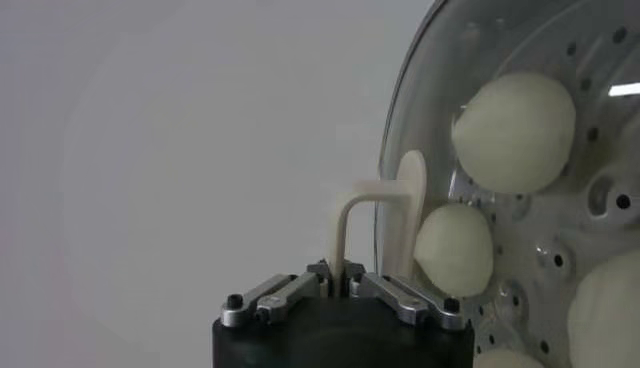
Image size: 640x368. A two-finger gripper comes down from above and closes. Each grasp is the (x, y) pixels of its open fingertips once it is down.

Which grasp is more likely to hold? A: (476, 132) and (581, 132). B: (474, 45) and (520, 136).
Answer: A

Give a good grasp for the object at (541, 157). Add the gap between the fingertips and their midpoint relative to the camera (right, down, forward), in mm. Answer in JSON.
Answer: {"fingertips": [[501, 67], [561, 183]], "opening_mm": 90, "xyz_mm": [120, -39, 190]}

